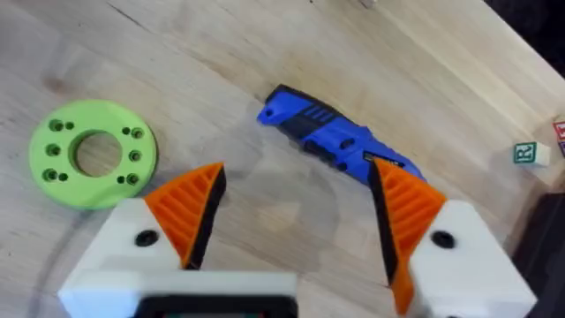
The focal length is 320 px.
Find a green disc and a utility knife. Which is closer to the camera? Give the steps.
Green disc: pixel (93, 152), depth ≈ 27.0 cm
Utility knife: pixel (331, 137), depth ≈ 29.8 cm
Depths: 27.0 < 29.8
Closer to the camera: green disc
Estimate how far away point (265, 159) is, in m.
0.330
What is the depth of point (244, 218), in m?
0.317
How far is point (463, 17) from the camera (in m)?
0.451
